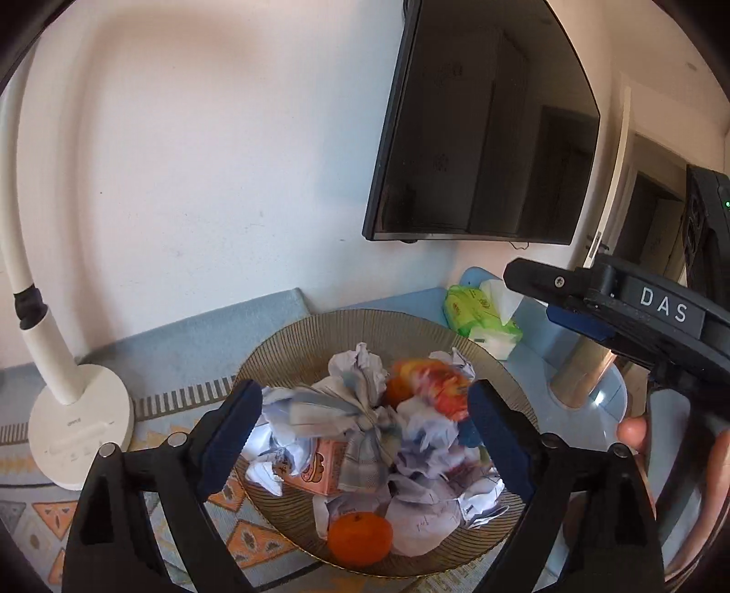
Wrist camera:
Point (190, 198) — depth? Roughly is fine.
24 cm
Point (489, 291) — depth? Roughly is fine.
43 cm
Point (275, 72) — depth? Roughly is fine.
21 cm
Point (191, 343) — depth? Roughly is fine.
30 cm
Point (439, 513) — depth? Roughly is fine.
14 cm
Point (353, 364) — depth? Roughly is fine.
26 cm
